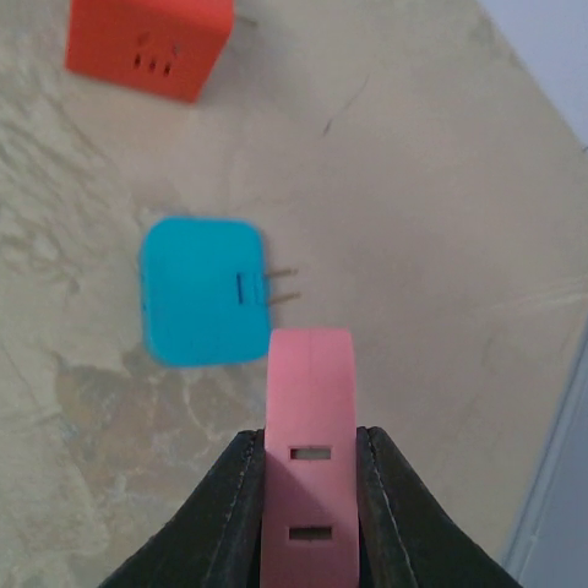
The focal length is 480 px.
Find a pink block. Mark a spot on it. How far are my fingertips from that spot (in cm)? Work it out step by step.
Where the fingertips would meet: pixel (310, 458), depth ≈ 9.6 cm
Pink block: pixel (311, 520), depth ≈ 8.3 cm
Forward = object depth - fingertip depth = 8.3 - 9.6 = -1.3 cm
Right of the fingertips ≈ 0.0 cm
Down from the fingertips ≈ 0.7 cm
Straight-line distance = √(forward² + right² + down²) = √((-1.3)² + 0.0² + 0.7²) = 1.5 cm
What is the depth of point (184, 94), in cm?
22.9
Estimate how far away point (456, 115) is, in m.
0.345
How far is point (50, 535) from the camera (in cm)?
17.2
